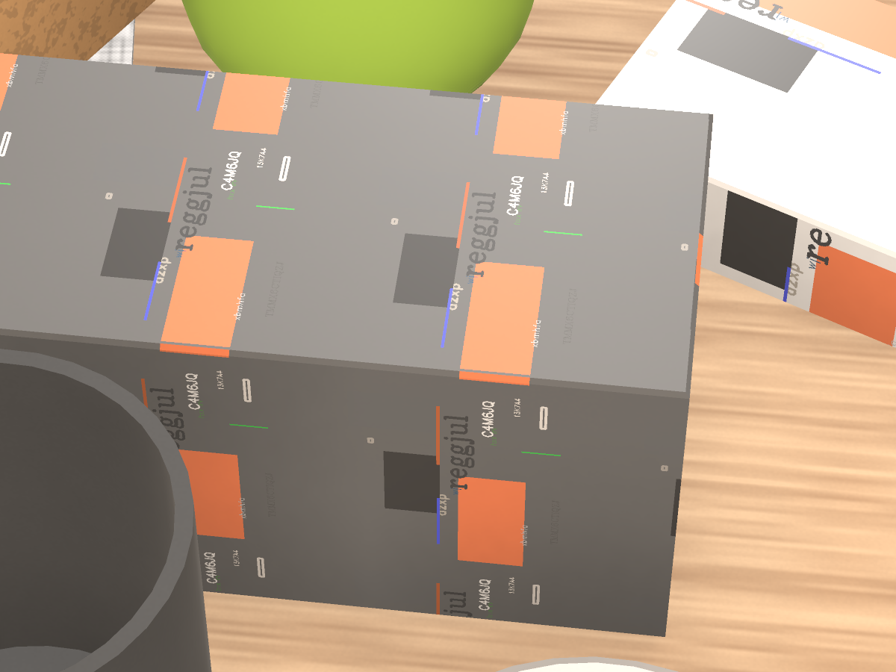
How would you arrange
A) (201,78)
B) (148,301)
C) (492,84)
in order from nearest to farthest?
(148,301)
(201,78)
(492,84)

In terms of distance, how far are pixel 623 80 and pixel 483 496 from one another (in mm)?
127

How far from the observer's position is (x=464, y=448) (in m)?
0.512

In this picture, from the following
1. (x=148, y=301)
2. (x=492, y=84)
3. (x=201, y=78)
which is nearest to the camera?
(x=148, y=301)

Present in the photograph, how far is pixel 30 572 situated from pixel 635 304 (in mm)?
121

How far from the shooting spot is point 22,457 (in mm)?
499

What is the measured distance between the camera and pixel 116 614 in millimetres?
528

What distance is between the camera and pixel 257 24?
0.598m

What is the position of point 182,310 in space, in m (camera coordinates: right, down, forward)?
(-0.047, -0.005, 0.507)

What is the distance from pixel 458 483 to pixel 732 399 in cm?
9.2

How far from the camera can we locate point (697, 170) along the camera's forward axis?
1.736 feet

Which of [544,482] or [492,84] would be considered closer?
[544,482]

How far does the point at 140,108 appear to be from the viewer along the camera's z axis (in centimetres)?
54.0

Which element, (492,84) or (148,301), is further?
(492,84)

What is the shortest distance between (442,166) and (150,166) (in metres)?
0.054

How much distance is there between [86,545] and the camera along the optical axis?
0.515 m

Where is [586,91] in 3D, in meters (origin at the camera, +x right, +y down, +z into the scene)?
(0.031, -0.055, 0.650)

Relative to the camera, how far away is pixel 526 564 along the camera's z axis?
1.759ft

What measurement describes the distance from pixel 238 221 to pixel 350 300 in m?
0.028

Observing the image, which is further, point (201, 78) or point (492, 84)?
point (492, 84)

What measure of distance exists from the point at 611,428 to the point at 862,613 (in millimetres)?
83

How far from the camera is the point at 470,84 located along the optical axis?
0.616 m

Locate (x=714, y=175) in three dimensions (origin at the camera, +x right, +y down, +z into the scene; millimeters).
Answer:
(55, -33, 595)
